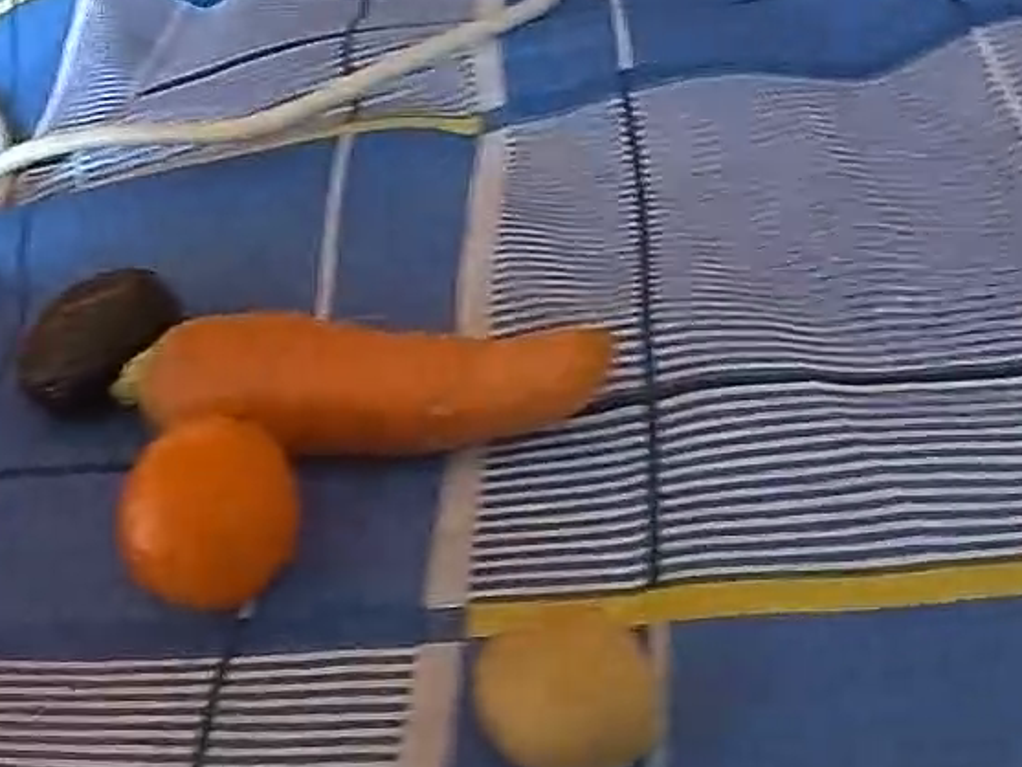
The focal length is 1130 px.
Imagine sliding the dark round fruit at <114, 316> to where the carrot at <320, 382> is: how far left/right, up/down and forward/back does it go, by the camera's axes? right: 5.2 centimetres; down: 2.2 centimetres; back: 3.7 centimetres
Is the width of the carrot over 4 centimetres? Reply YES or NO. NO
